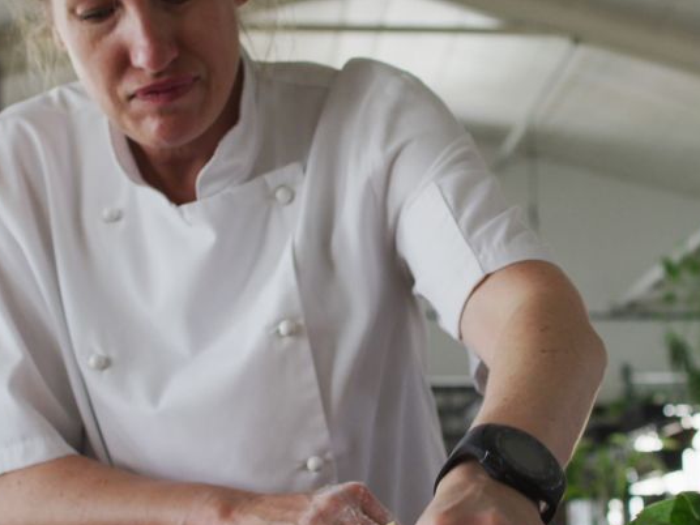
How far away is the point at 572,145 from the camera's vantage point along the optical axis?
49.1 ft

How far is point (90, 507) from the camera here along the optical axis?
1.46 meters

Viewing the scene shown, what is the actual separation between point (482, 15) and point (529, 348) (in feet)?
30.4

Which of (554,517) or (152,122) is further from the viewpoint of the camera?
(152,122)

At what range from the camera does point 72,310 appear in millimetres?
1668

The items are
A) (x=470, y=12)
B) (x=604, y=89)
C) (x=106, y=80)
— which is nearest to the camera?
(x=106, y=80)

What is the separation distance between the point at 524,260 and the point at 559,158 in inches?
575

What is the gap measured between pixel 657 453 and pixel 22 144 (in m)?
8.97

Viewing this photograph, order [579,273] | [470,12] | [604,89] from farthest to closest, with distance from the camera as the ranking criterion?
[579,273]
[604,89]
[470,12]

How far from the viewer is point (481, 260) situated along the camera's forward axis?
55.8 inches

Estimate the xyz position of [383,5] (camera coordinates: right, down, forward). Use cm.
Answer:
(25, -194, 1111)

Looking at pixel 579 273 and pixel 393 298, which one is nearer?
pixel 393 298

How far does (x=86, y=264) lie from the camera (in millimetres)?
1699

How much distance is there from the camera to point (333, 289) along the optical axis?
1.67 meters

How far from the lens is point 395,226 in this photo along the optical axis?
1646mm

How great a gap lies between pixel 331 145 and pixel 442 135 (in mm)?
154

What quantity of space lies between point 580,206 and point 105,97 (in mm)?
14544

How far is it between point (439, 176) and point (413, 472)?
38cm

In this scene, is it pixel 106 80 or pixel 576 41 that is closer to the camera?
pixel 106 80

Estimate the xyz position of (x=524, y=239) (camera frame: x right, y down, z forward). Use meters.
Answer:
(0.17, -0.02, 1.41)

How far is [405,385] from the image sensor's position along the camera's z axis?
5.67 feet

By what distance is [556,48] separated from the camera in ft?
38.7

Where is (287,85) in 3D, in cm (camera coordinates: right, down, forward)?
(-7, -21, 177)
